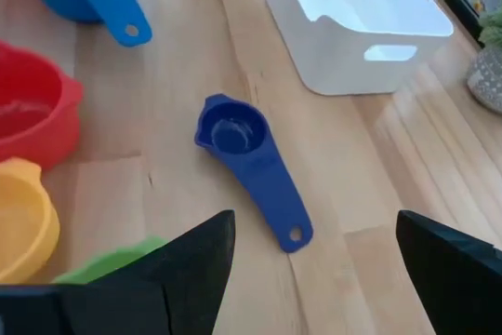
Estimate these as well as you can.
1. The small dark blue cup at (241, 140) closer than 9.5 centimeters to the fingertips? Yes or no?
No
